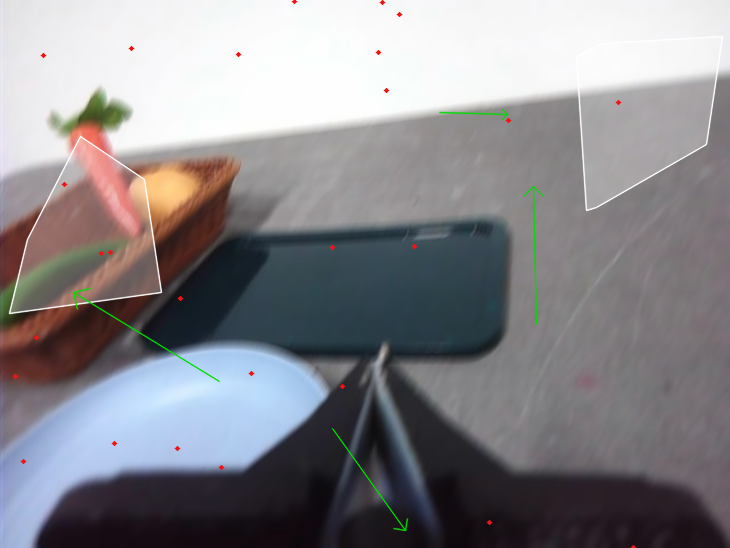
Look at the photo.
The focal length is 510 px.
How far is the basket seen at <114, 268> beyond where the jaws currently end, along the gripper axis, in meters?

0.23 m

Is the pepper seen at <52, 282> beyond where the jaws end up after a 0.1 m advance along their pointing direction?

yes

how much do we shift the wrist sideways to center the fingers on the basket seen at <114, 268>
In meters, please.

0.18 m left

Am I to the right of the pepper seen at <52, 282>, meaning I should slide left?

yes

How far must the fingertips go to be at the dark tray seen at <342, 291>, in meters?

0.26 m

